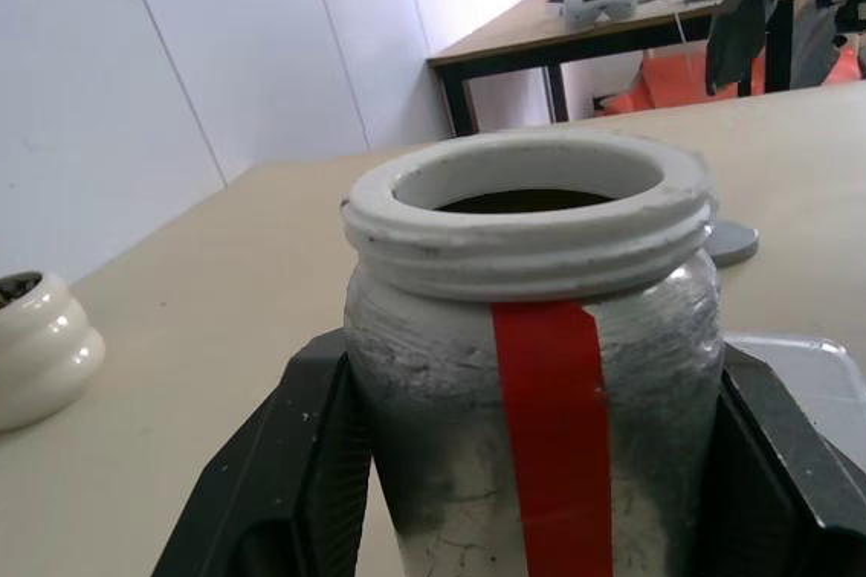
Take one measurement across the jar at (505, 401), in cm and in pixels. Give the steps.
Real size ≈ 4.1 cm
Opposite edges: (364, 405), (715, 396)
Size in the image = √((715 - 364)² + (405 - 396)²) = 351 px
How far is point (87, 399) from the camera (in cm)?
42.7
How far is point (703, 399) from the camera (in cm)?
6.7
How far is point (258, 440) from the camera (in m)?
0.07
